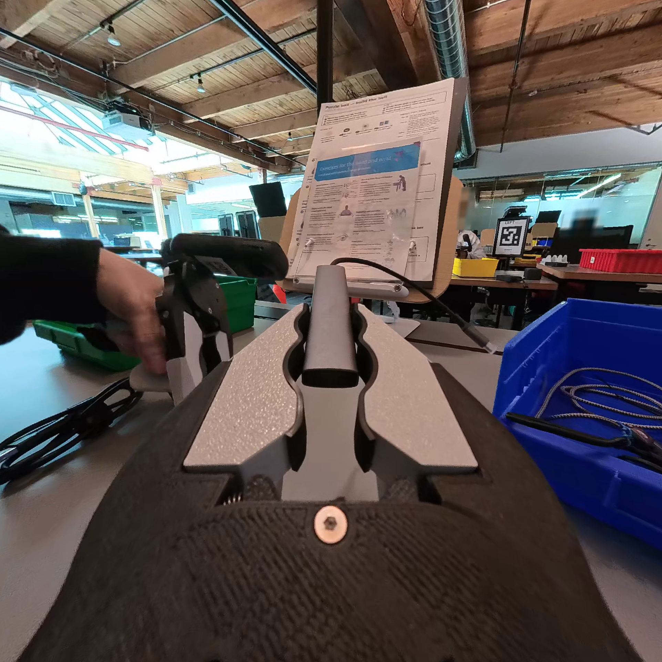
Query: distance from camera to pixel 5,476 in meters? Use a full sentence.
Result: In this image, the depth of pixel 5,476 is roughly 0.20 meters.
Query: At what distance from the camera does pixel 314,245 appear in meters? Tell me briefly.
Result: The camera's distance to pixel 314,245 comes out to 0.54 meters.
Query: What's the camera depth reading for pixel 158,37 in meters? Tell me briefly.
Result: The range from the camera to pixel 158,37 is 3.59 meters.
